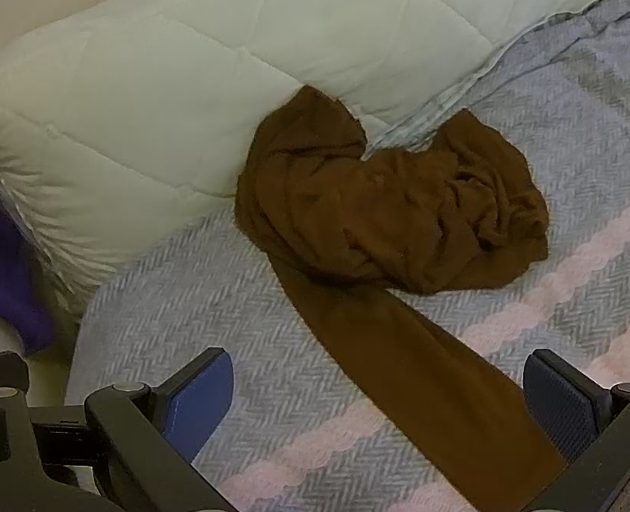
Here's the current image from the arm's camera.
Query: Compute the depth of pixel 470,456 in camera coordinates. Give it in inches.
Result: 16.8
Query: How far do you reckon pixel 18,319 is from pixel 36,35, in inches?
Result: 13.0
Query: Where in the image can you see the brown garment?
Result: 388,219
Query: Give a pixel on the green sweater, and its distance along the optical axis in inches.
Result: Can't see any green sweater
